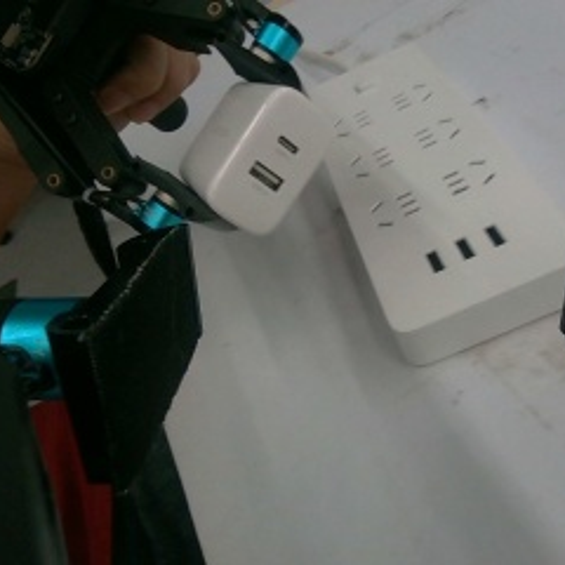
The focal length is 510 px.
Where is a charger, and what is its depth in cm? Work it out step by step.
Position in the image: (255, 158)
Endpoints: (216, 212), (297, 91)
Size in pixels = √((297 - 216)² + (212 - 91)²) = 146 px
True size ≈ 4.7 cm
Distance = focal length · true size / size in pixels = 510 · 4.7 / 146 = 16.4 cm
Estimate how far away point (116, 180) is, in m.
0.187
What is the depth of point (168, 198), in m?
0.184
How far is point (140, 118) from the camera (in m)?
0.257
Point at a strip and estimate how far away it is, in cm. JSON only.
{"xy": [443, 177], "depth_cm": 25.5}
